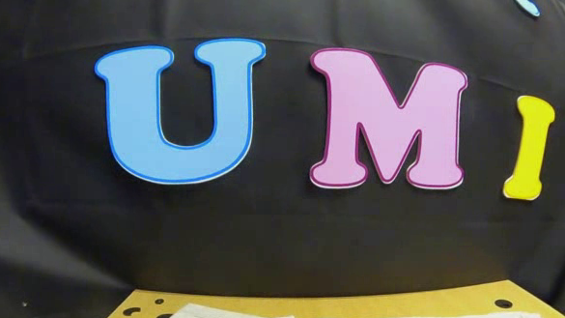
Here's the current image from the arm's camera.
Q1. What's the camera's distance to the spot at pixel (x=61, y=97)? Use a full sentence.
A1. The depth of the spot at pixel (x=61, y=97) is 496 millimetres.

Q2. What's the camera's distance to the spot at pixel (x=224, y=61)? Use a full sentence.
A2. The depth of the spot at pixel (x=224, y=61) is 514 millimetres.

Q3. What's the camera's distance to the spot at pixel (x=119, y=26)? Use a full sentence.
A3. The depth of the spot at pixel (x=119, y=26) is 490 millimetres.

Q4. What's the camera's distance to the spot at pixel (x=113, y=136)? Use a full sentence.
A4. The depth of the spot at pixel (x=113, y=136) is 509 millimetres.

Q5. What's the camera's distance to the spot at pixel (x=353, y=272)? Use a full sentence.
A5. The depth of the spot at pixel (x=353, y=272) is 600 millimetres.

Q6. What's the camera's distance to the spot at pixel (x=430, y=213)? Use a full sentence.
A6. The depth of the spot at pixel (x=430, y=213) is 572 millimetres.

